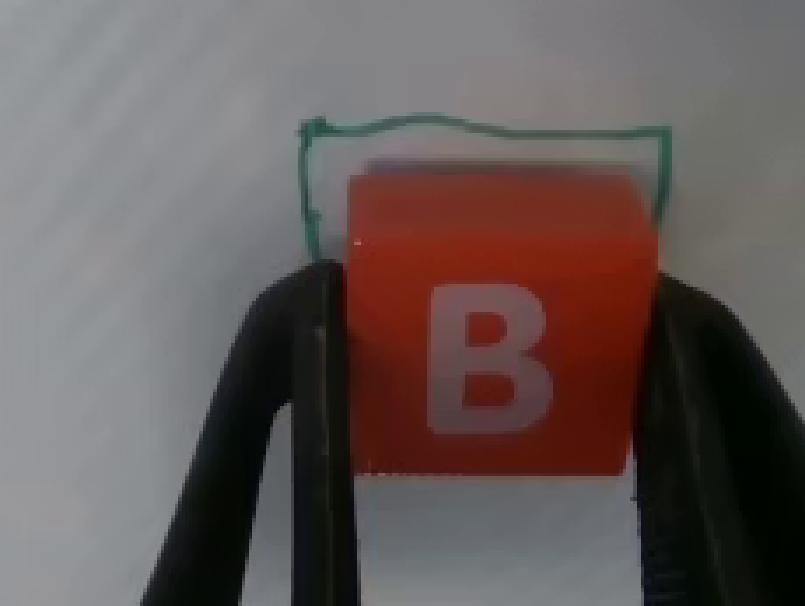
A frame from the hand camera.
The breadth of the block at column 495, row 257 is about 30 millimeters.
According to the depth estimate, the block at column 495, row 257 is 110 millimeters from the camera.
